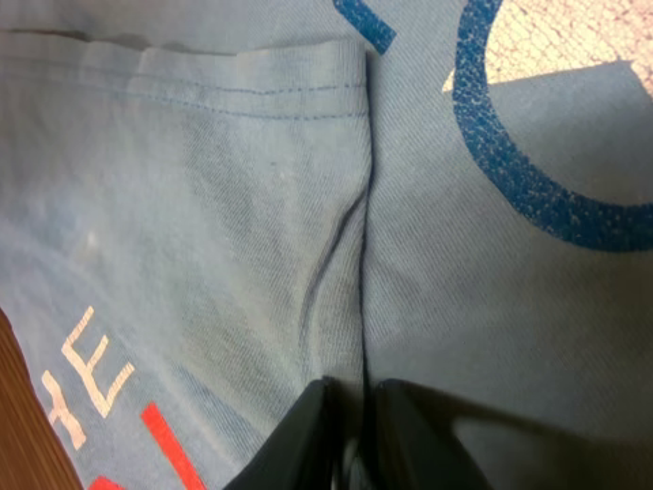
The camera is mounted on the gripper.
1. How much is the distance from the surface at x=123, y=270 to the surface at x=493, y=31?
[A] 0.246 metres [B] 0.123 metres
B
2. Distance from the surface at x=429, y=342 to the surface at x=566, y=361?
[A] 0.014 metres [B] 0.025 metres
B
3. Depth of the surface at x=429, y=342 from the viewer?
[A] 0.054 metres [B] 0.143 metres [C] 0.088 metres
C
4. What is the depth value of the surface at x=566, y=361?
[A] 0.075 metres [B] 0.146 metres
A
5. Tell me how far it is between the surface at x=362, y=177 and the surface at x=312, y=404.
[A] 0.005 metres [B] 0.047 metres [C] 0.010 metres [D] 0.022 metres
B
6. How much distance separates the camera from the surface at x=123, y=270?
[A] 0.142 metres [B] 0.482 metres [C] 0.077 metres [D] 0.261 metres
A
